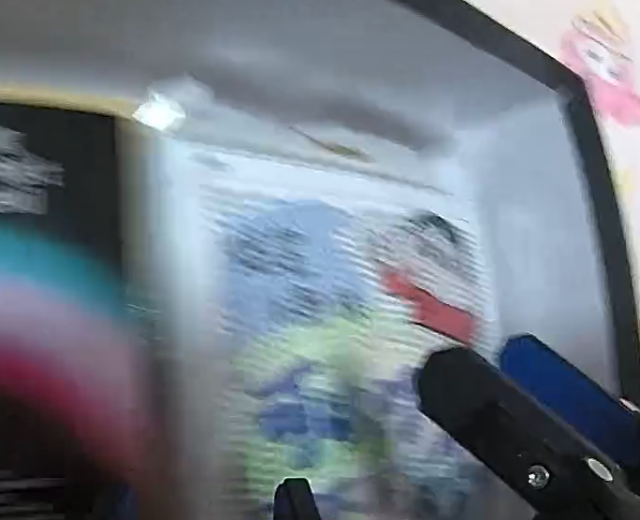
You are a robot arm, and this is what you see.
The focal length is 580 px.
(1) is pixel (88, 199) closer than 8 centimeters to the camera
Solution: Nope.
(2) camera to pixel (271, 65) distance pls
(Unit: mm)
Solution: 199 millimeters.
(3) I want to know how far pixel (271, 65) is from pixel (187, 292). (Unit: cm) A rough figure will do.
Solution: 9 centimeters.
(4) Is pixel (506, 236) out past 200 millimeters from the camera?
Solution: Yep.
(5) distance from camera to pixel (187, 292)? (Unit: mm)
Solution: 163 millimeters.
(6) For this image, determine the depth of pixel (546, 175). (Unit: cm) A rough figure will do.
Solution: 25 centimeters.
